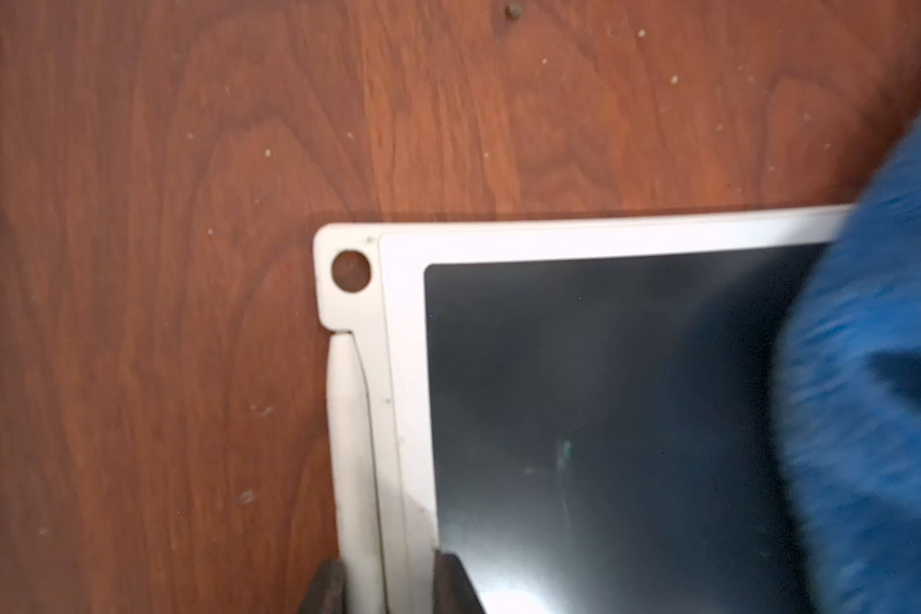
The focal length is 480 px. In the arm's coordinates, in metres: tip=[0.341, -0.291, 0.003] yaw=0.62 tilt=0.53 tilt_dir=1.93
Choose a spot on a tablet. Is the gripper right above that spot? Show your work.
Tablet: pixel (548, 372)
Where the gripper would land: (391, 574)
Error right in the picture ≈ 0.031 m
Error up in the picture ≈ 0.037 m
Picture right, in the arm's axes = (cos(yaw), sin(yaw)) = (cos(0.62), sin(0.62)) = (0.814, 0.581)
Picture up, in the arm's axes = (-sin(yaw), cos(yaw)) = (-0.581, 0.814)
Move = error right × picture right + error up × picture up = 0.031 × (0.814, 0.581) + 0.037 × (-0.581, 0.814) = (0.004, 0.048) m
New position = tip + move = (0.341, -0.291) + (0.004, 0.048) = (0.345, -0.243) m
Distance to move = √(0.004² + 0.048²) = 0.048 m
Lined up (within 0.02 m)? 0.048 ≥ 0.02, so no
